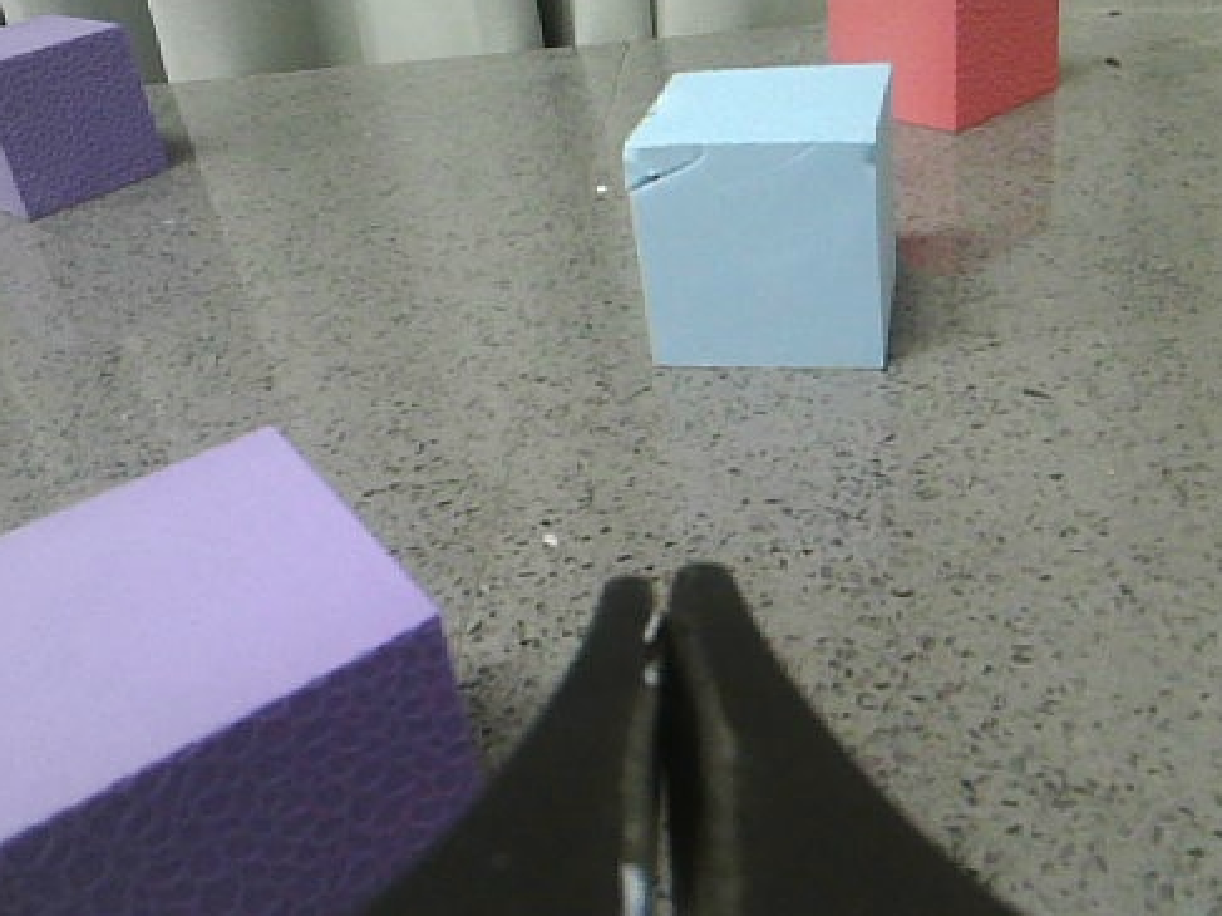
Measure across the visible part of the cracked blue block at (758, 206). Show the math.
Real span: about 8.1 cm
Endpoints: (755, 69), (763, 368)
Span in pixels = sqrt((763 - 755)^2 + (368 - 69)^2) = 299 px
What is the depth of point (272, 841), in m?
0.147
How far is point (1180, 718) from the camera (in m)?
0.199
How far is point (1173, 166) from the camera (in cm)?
39.9
